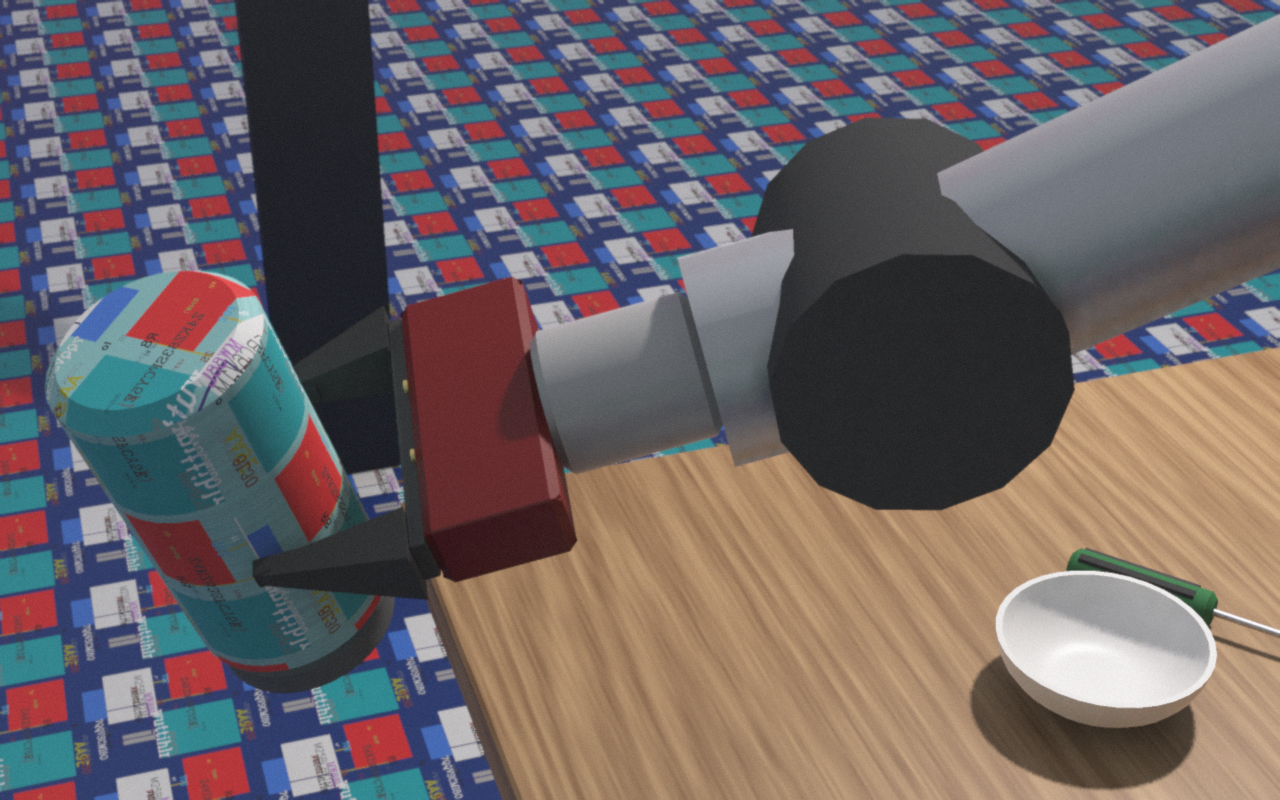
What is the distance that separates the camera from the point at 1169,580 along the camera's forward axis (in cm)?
94.3

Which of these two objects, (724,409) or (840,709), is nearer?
(724,409)

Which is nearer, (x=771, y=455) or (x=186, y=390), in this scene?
(x=186, y=390)

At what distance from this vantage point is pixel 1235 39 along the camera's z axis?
23.13 inches

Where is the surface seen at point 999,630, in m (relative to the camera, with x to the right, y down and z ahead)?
(0.171, 0.110, 0.888)

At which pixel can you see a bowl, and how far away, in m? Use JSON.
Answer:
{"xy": [1104, 648], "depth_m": 0.922}

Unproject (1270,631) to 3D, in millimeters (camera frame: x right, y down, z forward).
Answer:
(312, 114, 923)

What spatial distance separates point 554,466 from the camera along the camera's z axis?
613 millimetres

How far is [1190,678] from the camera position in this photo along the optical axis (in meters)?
0.885

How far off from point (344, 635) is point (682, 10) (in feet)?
10.521

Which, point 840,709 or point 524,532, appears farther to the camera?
point 840,709

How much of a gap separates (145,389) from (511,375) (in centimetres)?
12.6

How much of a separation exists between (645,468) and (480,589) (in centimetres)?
14.2

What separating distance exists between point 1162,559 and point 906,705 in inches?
7.55

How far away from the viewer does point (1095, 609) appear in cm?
93.0

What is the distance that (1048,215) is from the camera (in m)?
0.589

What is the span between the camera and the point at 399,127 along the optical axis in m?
3.239

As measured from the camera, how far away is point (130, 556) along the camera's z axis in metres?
2.174
